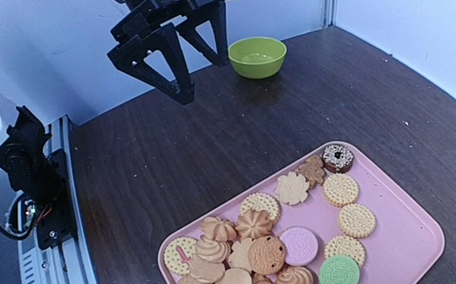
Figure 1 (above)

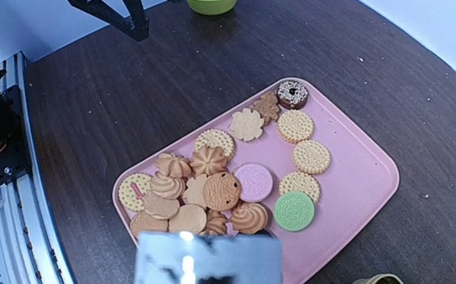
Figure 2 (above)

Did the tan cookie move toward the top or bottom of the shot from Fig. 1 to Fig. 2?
top
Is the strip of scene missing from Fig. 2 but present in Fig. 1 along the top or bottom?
top
